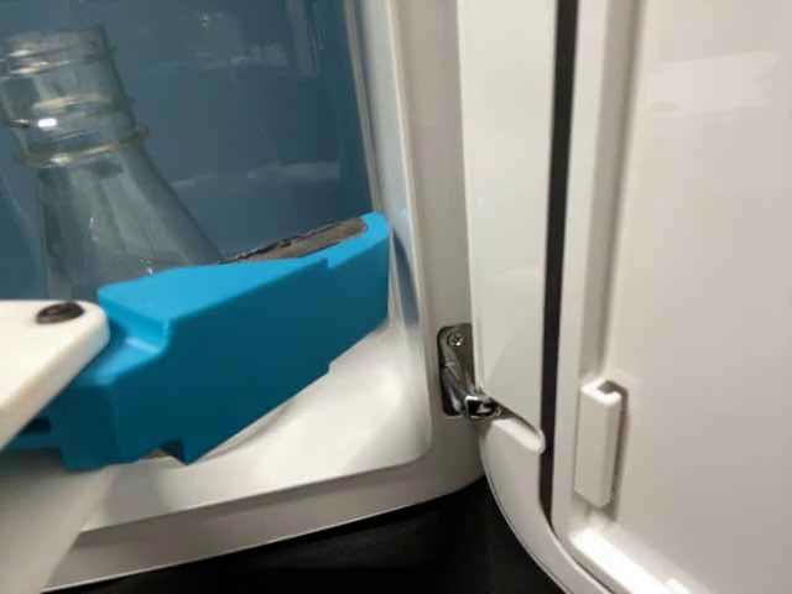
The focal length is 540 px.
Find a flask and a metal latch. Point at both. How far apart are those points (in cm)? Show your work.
Flask: pixel (100, 173), depth ~ 17.3 cm
Metal latch: pixel (464, 385), depth ~ 16.4 cm
Gap across the image ~ 13.2 cm
Depth gap = 17.3 - 16.4 = 0.9 cm
Total distance = sqrt(gap across the image**2 + depth gap**2) = sqrt(13.2**2 + 0.9**2) = 13.2 cm
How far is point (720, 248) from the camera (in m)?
0.091
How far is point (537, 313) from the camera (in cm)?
12.7
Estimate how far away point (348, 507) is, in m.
0.190
